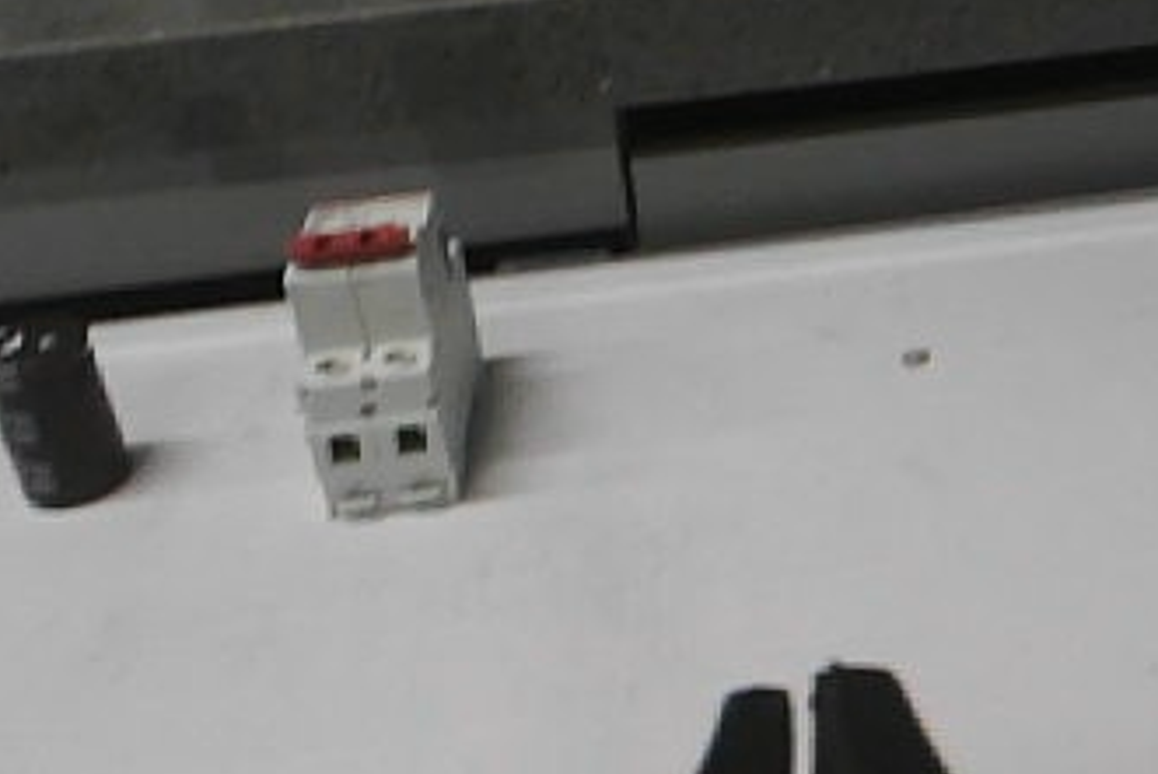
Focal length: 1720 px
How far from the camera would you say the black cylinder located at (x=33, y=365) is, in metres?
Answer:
I'd say 0.462 metres.
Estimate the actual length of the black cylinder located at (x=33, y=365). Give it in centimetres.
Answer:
I'd guess 5.3 centimetres.
